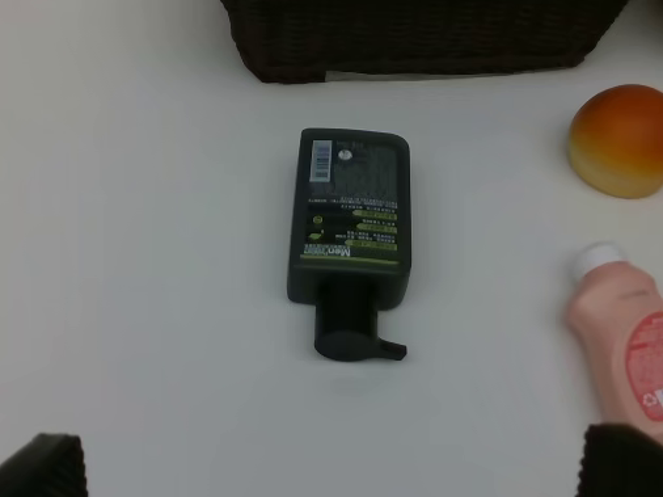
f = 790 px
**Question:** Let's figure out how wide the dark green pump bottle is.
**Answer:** 6.3 centimeters.

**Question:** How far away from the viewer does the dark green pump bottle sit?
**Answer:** 41.9 centimeters.

